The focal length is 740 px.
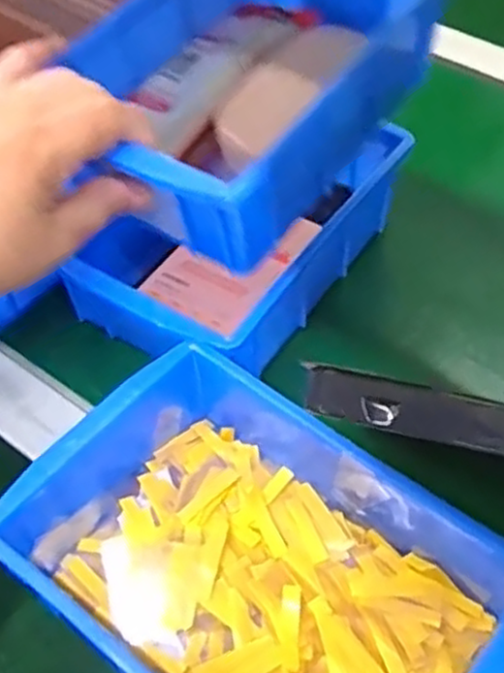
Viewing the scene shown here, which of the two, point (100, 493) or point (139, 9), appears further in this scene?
point (139, 9)

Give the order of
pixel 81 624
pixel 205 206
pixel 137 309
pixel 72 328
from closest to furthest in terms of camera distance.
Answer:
1. pixel 81 624
2. pixel 205 206
3. pixel 137 309
4. pixel 72 328

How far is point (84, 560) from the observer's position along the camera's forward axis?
1.099 feet

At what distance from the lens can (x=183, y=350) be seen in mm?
353

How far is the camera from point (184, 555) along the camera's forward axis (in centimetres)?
32.3

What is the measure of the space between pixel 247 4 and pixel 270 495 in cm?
27.7

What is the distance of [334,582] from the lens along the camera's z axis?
12.39 inches

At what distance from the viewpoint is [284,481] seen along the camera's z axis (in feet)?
1.149

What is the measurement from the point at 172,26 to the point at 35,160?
0.152m

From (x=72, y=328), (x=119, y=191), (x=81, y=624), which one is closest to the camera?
(x=81, y=624)

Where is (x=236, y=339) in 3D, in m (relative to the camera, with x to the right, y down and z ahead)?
(-0.007, 0.002, 0.358)

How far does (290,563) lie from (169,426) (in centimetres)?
9.7

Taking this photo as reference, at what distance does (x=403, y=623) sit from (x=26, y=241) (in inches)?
8.82

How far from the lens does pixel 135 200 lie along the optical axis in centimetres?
34.5

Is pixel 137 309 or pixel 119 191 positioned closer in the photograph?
pixel 119 191

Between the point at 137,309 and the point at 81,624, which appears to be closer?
the point at 81,624

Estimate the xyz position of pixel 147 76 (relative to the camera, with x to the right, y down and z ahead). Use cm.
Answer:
(-5.6, -13.9, 41.1)

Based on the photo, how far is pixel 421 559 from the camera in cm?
32.2

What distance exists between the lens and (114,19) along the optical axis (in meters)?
0.385

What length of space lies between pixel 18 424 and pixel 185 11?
24.3 cm

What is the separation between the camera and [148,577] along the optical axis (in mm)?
318

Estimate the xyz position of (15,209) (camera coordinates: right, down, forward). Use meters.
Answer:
(-0.095, -0.050, 0.305)

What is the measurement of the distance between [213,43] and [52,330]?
0.204 m
